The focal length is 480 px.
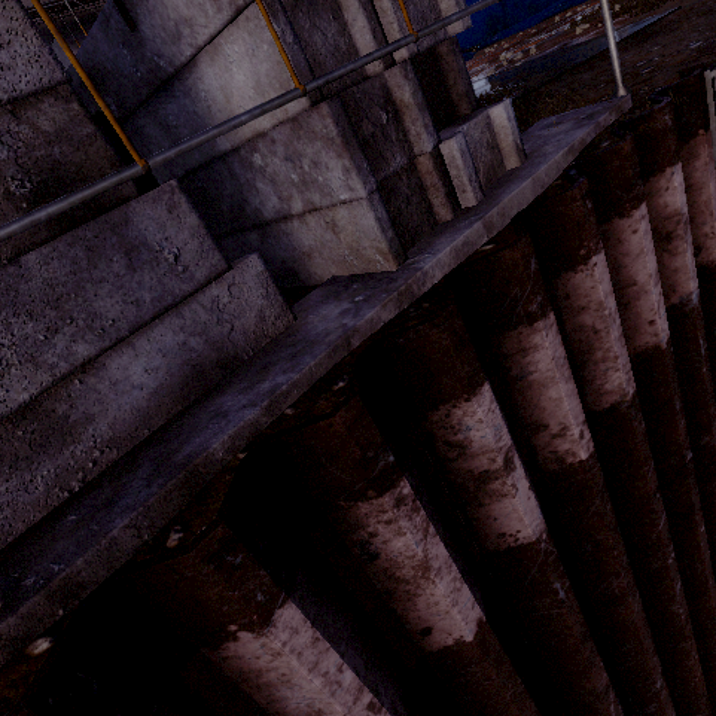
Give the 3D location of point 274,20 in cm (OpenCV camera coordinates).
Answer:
(-29, -121, 165)

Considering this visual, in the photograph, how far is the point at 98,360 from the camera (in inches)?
65.4

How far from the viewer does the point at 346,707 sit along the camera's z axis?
1.59 m

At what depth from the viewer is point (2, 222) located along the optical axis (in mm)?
1462

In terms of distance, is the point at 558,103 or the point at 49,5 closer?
the point at 558,103

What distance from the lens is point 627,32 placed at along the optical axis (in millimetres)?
4744

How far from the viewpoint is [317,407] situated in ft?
5.10

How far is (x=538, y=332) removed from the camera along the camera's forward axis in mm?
2000

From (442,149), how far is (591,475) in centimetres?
179

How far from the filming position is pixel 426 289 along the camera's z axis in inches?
76.8

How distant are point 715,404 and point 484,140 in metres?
2.71

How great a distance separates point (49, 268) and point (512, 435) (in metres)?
1.87

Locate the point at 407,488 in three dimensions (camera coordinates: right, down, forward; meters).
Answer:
(0.17, 0.44, 1.63)

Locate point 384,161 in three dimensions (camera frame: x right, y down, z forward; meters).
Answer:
(0.12, -0.85, 2.01)

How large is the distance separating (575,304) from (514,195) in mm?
610

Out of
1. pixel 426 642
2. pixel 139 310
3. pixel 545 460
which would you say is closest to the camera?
pixel 139 310

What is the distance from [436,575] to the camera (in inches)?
70.0

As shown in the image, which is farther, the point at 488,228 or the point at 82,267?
the point at 488,228

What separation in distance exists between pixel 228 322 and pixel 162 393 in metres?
0.36

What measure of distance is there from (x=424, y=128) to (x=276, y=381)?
51.8 inches

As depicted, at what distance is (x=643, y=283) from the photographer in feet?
8.46

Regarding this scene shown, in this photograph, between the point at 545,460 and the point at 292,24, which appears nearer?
the point at 292,24

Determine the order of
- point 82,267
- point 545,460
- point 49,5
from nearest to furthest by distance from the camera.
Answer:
point 82,267
point 545,460
point 49,5
